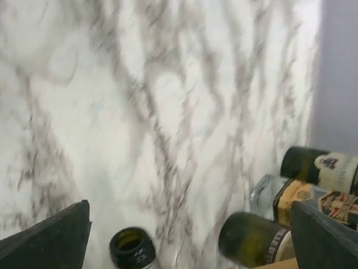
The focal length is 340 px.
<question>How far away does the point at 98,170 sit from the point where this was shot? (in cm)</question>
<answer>28.6 centimeters</answer>
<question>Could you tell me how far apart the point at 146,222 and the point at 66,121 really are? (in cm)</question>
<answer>13.8 centimeters</answer>
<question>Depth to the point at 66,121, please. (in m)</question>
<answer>0.259 meters</answer>
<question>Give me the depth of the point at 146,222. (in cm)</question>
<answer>34.1 centimeters</answer>
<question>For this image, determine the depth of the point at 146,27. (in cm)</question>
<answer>30.1 centimeters</answer>
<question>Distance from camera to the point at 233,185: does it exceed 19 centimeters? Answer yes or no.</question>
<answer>Yes</answer>
